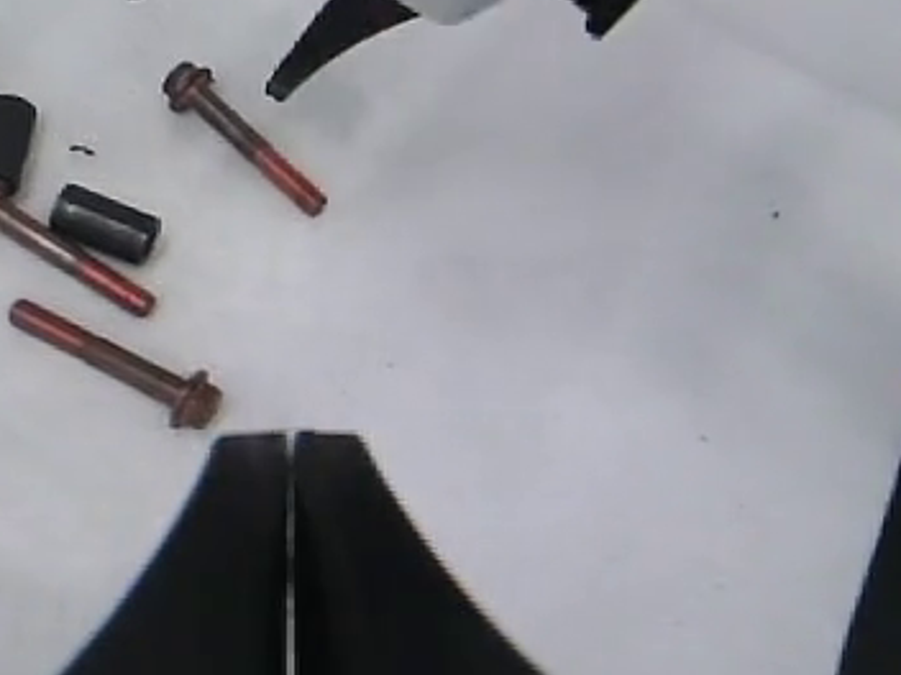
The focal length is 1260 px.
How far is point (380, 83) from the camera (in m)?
0.477
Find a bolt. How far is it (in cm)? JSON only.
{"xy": [244, 134], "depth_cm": 44.6}
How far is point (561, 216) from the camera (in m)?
0.454
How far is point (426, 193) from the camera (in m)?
0.452
